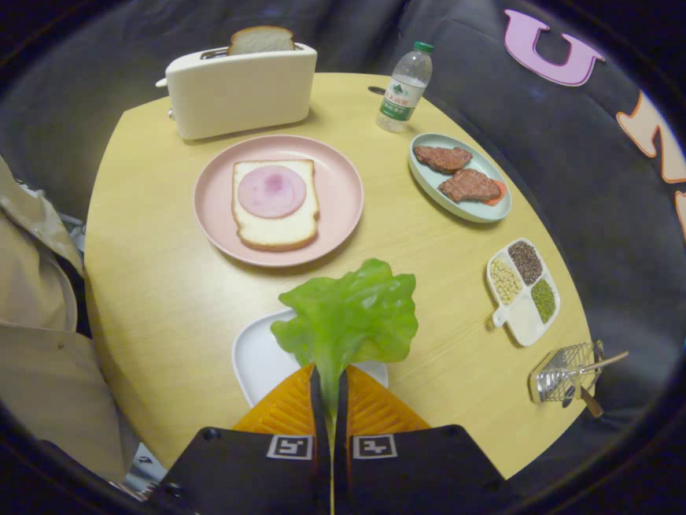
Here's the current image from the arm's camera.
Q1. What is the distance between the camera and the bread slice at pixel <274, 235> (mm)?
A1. 261 millimetres

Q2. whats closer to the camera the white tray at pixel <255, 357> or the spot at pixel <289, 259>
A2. the white tray at pixel <255, 357>

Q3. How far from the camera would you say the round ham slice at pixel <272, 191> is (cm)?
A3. 27.9 centimetres

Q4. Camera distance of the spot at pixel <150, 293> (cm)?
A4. 22.5 centimetres

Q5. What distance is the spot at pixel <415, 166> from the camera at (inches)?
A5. 13.6 inches

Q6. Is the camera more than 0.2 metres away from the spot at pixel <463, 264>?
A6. yes

